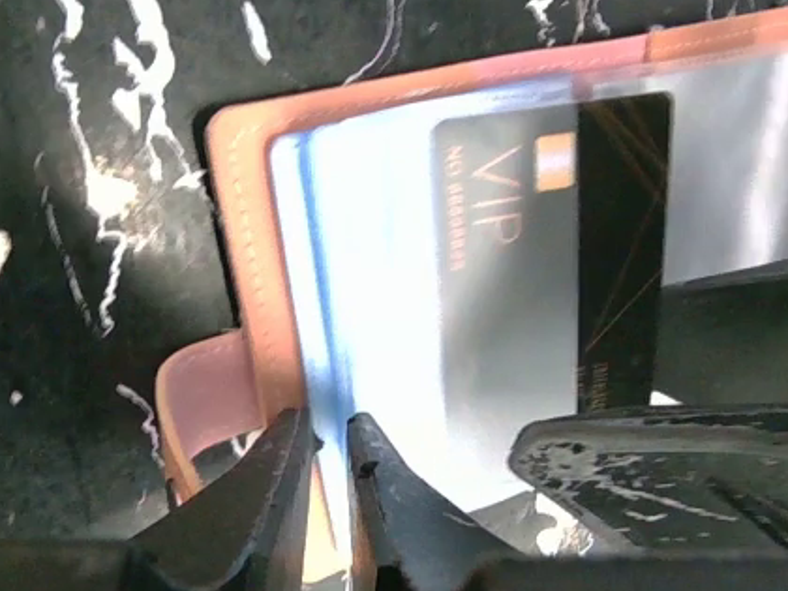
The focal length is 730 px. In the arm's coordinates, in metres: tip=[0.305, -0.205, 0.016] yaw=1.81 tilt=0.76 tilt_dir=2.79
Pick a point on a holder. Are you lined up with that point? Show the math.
Holder: at (241, 235)
Going straight down, the gripper lands at: (319, 426)
Offset right in the image ≈ -0.015 m
Offset up in the image ≈ 0.040 m
Image right, in the arm's axes = (cos(yaw), sin(yaw)) = (cos(1.81), sin(1.81)) = (-0.237, 0.972)
Image up, in the arm's axes = (-sin(yaw), cos(yaw)) = (-0.972, -0.237)
Move = offset right · image right + offset up · image up = -0.015 · (-0.237, 0.972) + 0.040 · (-0.972, -0.237) = (-0.035, -0.024) m
New position = tip + move = (0.305, -0.205) + (-0.035, -0.024) = (0.270, -0.229) m
Distance to move = √((-0.035)² + (-0.024)²) = 0.042 m
Lined up (within 0.02 m)? 0.042 ≥ 0.02, so no
